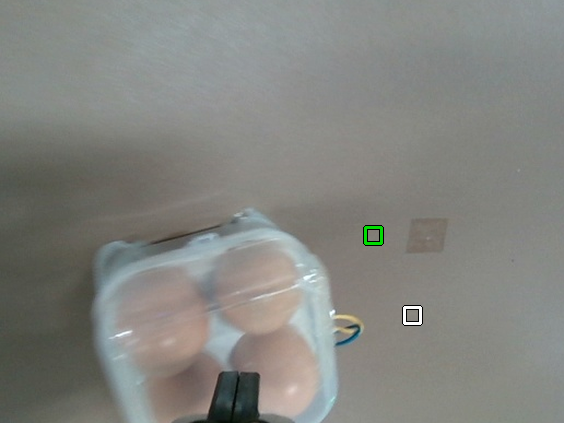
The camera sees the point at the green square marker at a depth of ten inches.
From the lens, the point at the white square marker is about twelve inches away.
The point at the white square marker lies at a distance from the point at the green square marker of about three inches.
